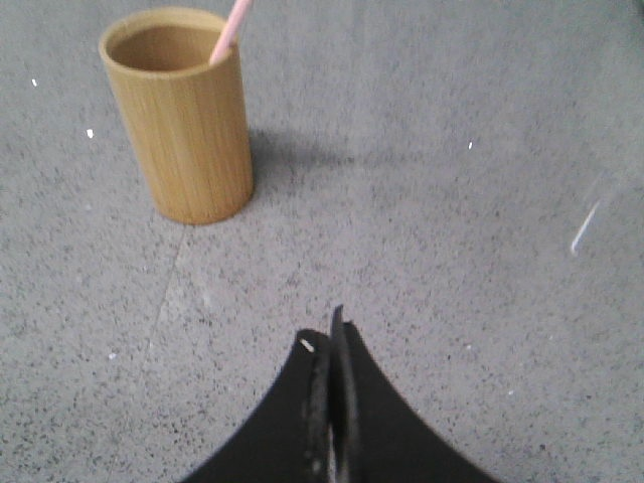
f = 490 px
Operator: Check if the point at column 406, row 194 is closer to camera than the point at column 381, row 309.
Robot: No
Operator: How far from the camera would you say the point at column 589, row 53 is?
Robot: Around 21.2 inches
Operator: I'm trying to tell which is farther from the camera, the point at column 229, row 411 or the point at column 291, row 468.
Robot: The point at column 229, row 411
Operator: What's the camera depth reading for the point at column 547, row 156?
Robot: Around 16.9 inches
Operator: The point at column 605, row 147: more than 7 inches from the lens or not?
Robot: Yes
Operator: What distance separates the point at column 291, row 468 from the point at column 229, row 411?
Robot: Around 9.5 inches
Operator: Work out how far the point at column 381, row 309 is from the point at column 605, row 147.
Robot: Around 10.5 inches
